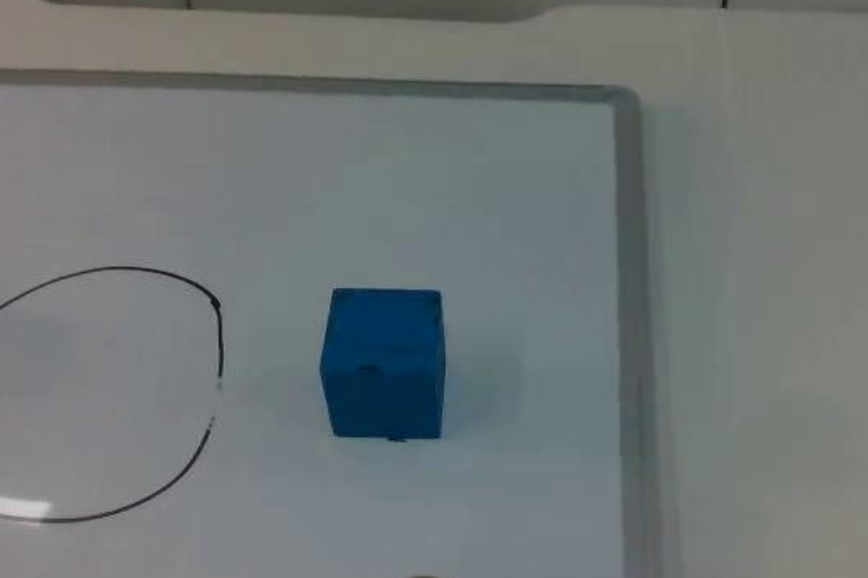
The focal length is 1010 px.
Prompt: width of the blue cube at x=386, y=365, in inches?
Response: Close to 2.1 in.

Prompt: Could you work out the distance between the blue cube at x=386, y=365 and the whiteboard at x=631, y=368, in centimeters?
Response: It's about 13.1 cm.

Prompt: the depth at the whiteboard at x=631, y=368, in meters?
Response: Around 0.493 m.

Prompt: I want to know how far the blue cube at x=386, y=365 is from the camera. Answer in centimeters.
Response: It's roughly 42.5 cm from the lens.

